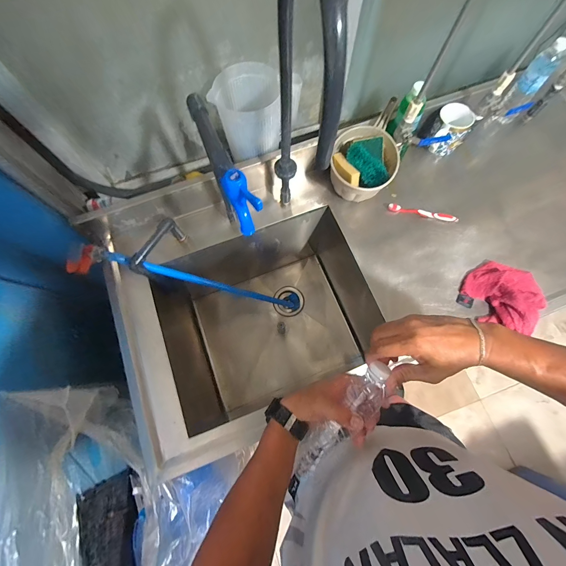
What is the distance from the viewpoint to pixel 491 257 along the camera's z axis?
2.424ft

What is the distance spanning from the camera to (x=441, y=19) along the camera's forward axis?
68.5 cm

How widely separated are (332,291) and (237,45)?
754 mm

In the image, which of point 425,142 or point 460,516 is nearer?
point 460,516

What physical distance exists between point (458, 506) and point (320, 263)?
33.84 inches

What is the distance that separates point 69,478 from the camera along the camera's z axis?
1.931ft

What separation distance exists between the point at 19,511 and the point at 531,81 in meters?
1.456

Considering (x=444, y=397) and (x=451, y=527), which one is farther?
(x=444, y=397)

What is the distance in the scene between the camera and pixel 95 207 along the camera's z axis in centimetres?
76.0

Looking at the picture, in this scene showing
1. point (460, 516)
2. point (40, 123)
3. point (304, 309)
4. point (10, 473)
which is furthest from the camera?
point (304, 309)

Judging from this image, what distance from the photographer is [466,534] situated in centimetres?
24.1

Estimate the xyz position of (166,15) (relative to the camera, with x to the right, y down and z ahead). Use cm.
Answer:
(-20.2, -46.6, 48.8)

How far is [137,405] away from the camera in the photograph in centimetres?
61.0

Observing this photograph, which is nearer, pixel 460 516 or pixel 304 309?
pixel 460 516

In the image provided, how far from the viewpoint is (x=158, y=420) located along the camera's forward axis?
60.3cm

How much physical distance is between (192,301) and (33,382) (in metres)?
0.477

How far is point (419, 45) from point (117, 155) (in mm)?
835

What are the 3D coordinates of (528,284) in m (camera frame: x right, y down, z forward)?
(0.607, 0.006, 0.675)

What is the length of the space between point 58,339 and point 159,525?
51.4 cm

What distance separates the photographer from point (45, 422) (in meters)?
0.553

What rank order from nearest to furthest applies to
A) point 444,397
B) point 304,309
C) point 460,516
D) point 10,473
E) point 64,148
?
1. point 460,516
2. point 10,473
3. point 64,148
4. point 304,309
5. point 444,397

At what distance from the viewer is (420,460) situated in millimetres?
358

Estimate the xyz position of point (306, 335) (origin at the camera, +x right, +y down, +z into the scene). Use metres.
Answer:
(0.086, 0.191, 1.002)
